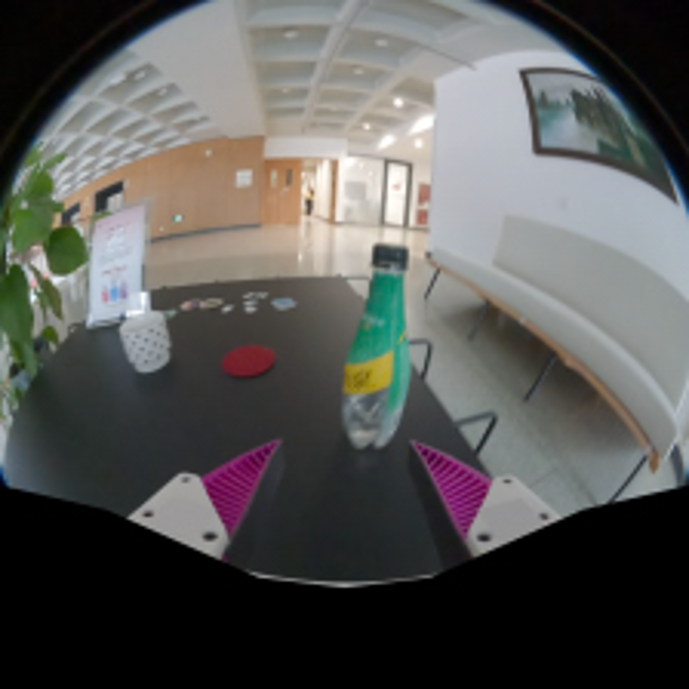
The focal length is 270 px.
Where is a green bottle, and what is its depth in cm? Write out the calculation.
Pixel: (376, 370)
Edge pixels: (350, 344), (409, 349)
Apparent span = √((409 − 350)² + (349 − 344)²) = 59 px
Physical span ≈ 5.2 cm
Distance = focal length × physical span / apparent span = 270 × 5.2 / 59 = 23.8 cm
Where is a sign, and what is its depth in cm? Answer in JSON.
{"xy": [124, 259], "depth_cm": 49.2}
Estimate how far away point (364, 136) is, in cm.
548.8
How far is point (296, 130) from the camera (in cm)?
511.9
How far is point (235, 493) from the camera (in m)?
0.092
